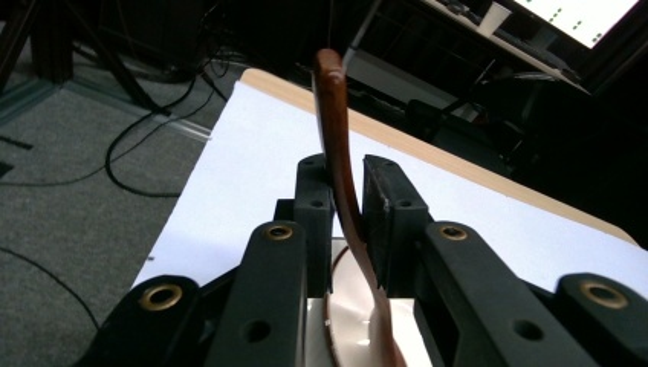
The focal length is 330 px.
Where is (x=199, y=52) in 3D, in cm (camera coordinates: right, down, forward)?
(-54.8, -57.6, 145.0)

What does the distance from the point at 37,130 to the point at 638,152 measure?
77.60 inches

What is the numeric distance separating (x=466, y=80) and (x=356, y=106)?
65.4cm

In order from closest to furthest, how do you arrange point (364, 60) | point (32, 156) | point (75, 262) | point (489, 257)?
point (489, 257), point (75, 262), point (32, 156), point (364, 60)

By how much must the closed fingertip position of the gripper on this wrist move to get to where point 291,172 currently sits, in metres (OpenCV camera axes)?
(-0.040, -0.013, 0.188)

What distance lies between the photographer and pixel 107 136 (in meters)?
1.079

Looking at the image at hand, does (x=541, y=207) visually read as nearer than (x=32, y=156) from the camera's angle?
Yes

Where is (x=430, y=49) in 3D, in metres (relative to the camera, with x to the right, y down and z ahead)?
(0.549, -0.695, 1.711)

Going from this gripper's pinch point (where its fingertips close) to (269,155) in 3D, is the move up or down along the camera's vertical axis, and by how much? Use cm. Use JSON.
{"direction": "up", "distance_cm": 2.8}

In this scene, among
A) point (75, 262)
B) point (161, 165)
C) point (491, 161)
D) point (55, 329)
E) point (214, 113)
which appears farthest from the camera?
point (214, 113)

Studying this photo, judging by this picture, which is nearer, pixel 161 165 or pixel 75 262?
pixel 75 262

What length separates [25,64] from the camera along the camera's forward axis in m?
1.119

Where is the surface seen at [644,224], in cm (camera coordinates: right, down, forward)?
(119.8, 15.0, 123.5)

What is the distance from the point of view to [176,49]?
4.444 feet

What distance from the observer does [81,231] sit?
0.832 metres

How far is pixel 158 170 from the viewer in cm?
107.6

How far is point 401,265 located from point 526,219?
44.6 centimetres

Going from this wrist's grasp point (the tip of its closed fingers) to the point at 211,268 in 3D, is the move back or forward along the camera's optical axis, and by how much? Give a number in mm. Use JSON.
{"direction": "forward", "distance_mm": 89}

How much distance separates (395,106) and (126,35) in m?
1.386

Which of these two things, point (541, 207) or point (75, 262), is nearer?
point (541, 207)

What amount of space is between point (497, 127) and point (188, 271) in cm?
191.5

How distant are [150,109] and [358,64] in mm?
989

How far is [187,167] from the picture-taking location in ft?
3.748

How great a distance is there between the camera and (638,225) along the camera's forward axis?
1.244 metres

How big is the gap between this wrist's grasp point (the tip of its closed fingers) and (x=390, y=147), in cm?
32.4

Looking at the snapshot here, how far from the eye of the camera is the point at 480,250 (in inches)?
2.63

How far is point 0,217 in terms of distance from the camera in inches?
30.37
